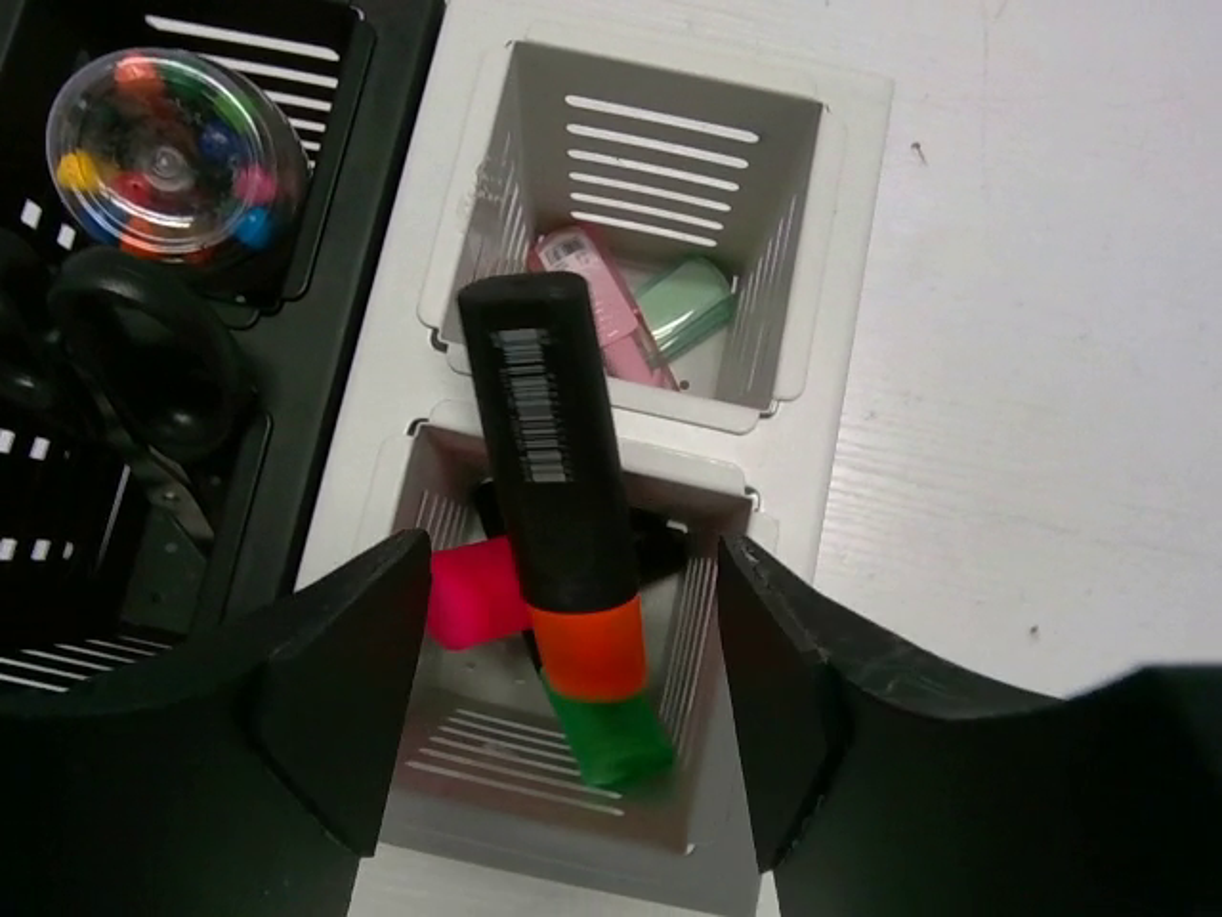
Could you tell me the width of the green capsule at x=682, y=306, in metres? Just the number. 0.031
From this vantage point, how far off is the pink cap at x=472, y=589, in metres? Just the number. 0.168
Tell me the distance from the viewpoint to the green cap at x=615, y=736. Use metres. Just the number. 0.170
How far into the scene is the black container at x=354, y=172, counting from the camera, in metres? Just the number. 0.170
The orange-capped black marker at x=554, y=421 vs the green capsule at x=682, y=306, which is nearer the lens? orange-capped black marker
